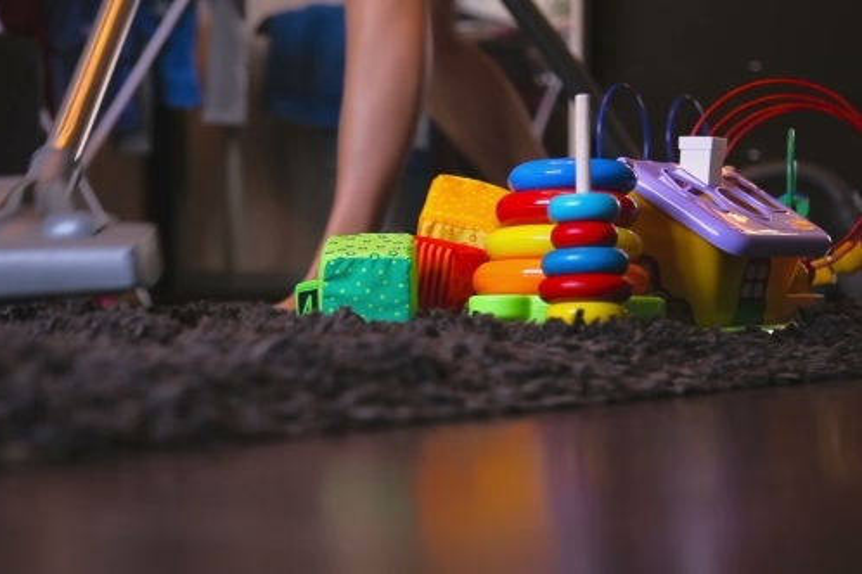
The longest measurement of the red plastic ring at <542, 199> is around 0.11 m.
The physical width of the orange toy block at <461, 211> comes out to 0.08 m.
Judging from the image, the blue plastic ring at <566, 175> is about 0.10 m long.
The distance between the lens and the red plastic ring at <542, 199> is 1.48 m.
